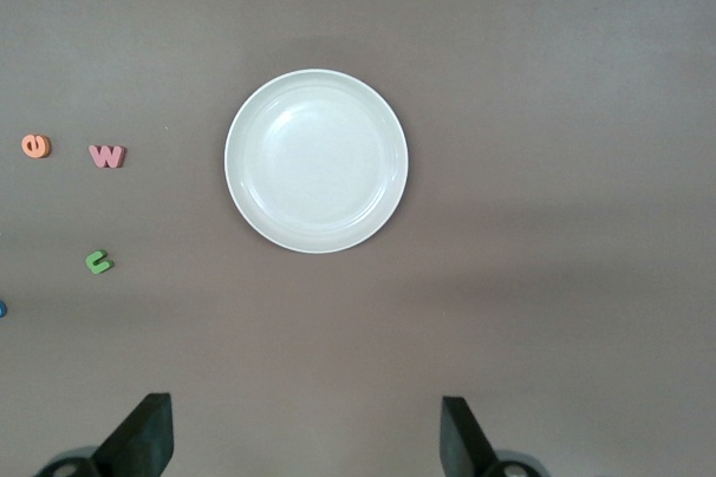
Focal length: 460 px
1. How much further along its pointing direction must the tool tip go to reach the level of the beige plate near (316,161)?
14.4 in
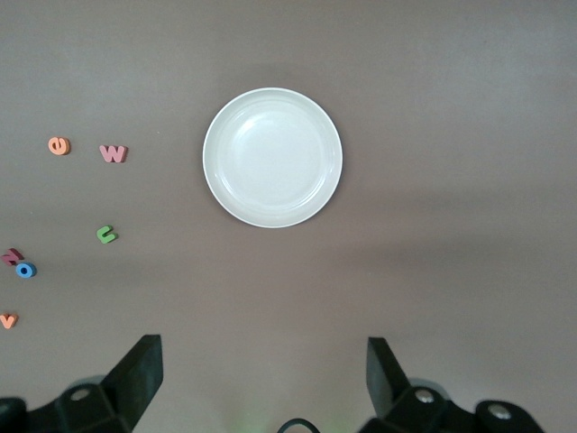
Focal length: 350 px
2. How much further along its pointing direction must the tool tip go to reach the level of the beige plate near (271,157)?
14.5 in
